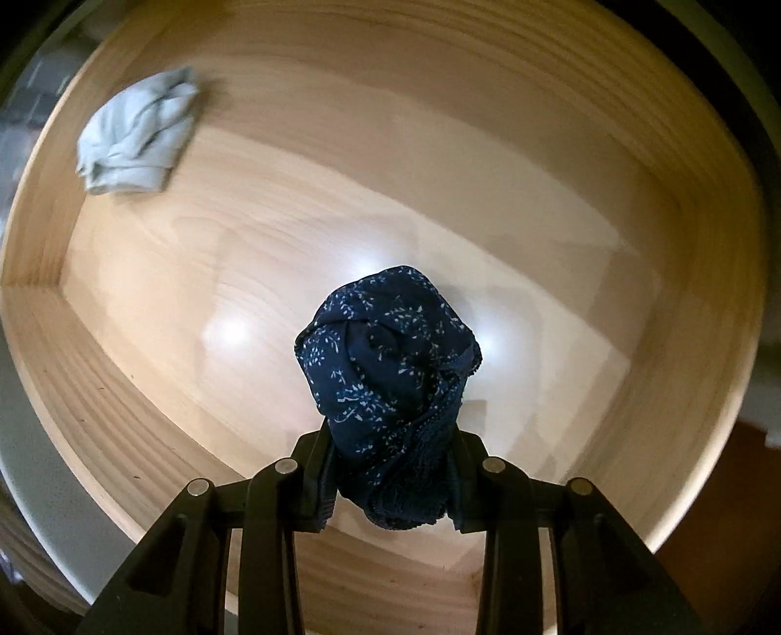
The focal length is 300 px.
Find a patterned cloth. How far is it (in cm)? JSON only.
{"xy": [386, 355], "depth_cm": 8.3}
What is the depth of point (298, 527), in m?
0.067
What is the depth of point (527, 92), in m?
0.114
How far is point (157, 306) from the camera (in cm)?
13.4
